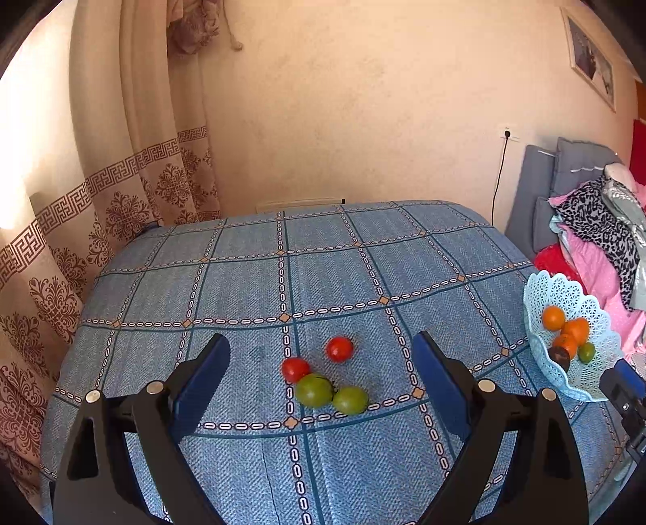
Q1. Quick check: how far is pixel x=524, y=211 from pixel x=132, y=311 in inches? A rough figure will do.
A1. 69 inches

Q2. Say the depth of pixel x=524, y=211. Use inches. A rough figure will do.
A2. 43 inches

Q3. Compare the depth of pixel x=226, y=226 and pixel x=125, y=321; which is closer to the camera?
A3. pixel x=125, y=321

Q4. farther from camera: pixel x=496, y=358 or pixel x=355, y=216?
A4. pixel x=355, y=216

